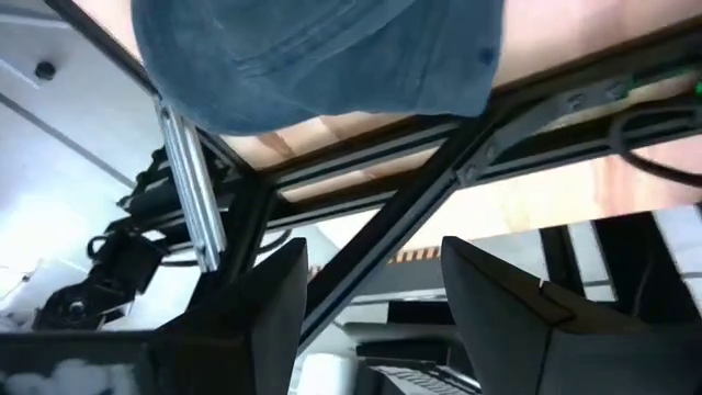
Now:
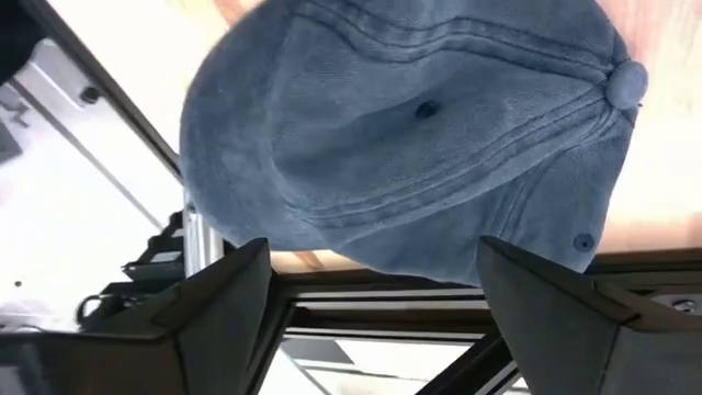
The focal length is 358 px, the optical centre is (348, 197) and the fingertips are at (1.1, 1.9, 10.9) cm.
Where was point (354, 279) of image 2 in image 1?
[320, 156]
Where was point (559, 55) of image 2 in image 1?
out of view
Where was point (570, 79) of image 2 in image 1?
out of view
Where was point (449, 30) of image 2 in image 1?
out of view
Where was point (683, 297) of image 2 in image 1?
[576, 92]
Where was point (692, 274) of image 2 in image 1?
[585, 75]
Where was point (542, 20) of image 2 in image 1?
out of view
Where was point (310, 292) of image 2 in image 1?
[284, 176]
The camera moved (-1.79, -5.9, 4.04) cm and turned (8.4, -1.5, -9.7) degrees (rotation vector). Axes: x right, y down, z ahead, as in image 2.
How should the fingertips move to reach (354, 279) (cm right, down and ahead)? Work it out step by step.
In image 1: (320, 156)
Lens distortion: small
Corrected for the turn = (320, 156) rotated by (-8.4, 1.5, 9.7) degrees = (332, 205)
Disparity in y = 205 − 279 = -74 px
Pixels from centre = 205 − 197 = 8 px
Depth = (focal length × move down − pixels from centre × move ahead) ÷ disparity = (358 × (-5.9) − 8 × 4.04) ÷ (-74) = (-2112.2 − 32.32) ÷ (-74) = -2144.52 ÷ (-74) = 29.0 cm
Right of the camera = (x − centre x) × depth ÷ focal length = (354 − 348) × 29.0 ÷ 358 = 0.5 cm
Down from the camera = (y − centre y) × depth ÷ focal length = (279 − 197) × 29.0 ÷ 358 = 6.6 cm
From the fingertips = (right, down, depth) − fingertips = (0.5, 6.6, 29.0) − (1.1, 1.9, 10.9) = (-0.6, 4.7, 18.1) cm
Would closing now pinch that exact spot? no
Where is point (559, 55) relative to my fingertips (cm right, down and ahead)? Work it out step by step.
In image 1: out of view, so can't triangulate
Depth by eye ≈ 13.4 cm
Right of the camera = (x − centre x) × depth ÷ focal length = (559 − 348) × 13.4 ÷ 358 = 7.9 cm
Down from the camera = (y − centre y) × depth ÷ focal length = (55 − 197) × 13.4 ÷ 358 = -5.3 cm
From the fingertips = (right, down, depth) − fingertips = (7.9, -5.3, 13.4) − (1.1, 1.9, 10.9) = (6.8, -7.2, 2.5) cm
Would closing now pinch that exact spot? no
